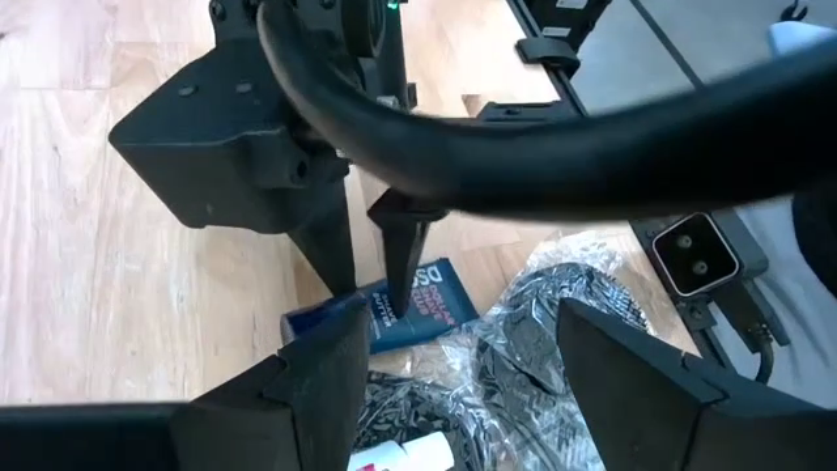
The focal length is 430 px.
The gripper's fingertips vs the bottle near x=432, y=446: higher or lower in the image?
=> higher
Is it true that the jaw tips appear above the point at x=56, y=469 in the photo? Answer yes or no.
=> yes
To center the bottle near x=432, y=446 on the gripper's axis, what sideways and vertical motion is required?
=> left by 0.006 meters; down by 0.091 meters
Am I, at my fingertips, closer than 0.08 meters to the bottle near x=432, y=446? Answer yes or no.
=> no
